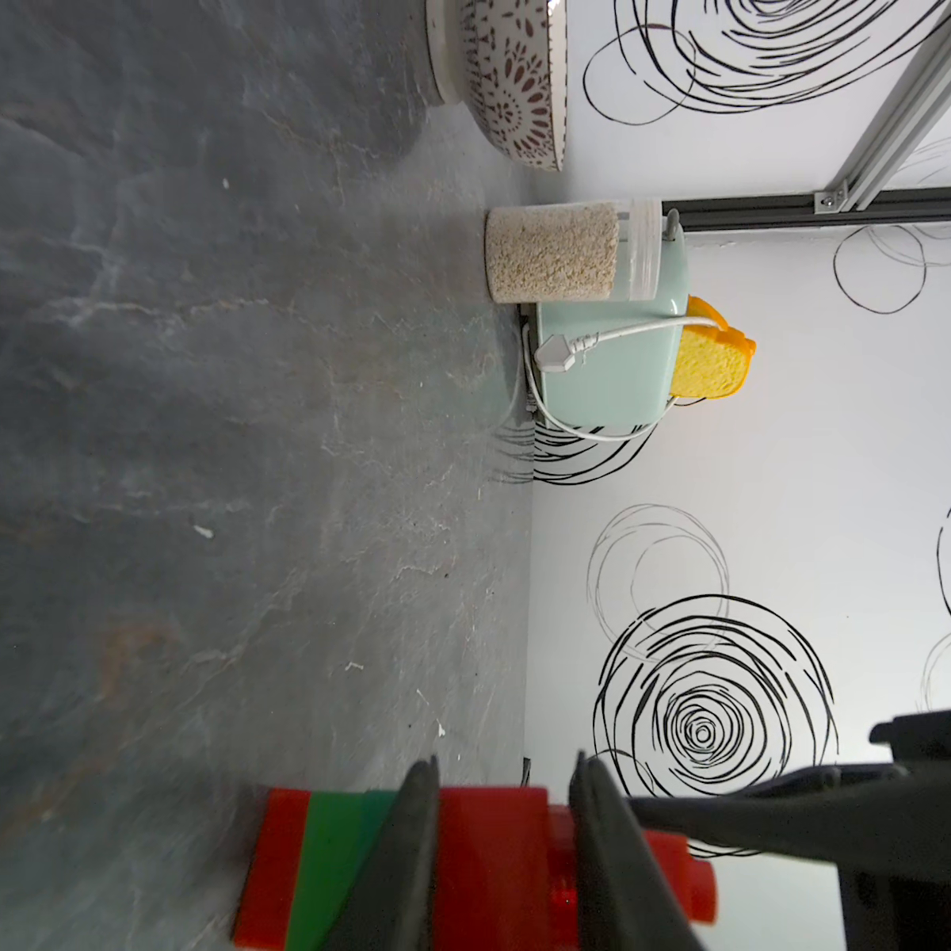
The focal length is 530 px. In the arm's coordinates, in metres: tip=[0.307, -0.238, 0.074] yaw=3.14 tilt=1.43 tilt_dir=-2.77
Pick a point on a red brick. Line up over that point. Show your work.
Red brick: at (491, 857)
Spot straight below the gripper: (503, 781)
Gap right in the picture ≈ -0.008 m
Gap up in the picture ≈ -0.008 m
Picture right, in the arm's axes = (cos(yaw), sin(yaw)) = (cos(3.14), sin(3.14)) = (-1.000, 0.002)
Picture up, in the arm's axes = (-sin(yaw), cos(yaw)) = (-0.002, -1.000)
Move = gap right × picture right + gap up × picture up = -0.008 × (-1.000, 0.002) + (-0.008) × (-0.002, -1.000) = (0.008, 0.008) m
New position = tip + move = (0.307, -0.238) + (0.008, 0.008) = (0.315, -0.230) m
Distance to move = √(0.008² + 0.008²) = 0.011 m
Lined up before the move (within 0.02 m)? 0.011 < 0.02, so yes
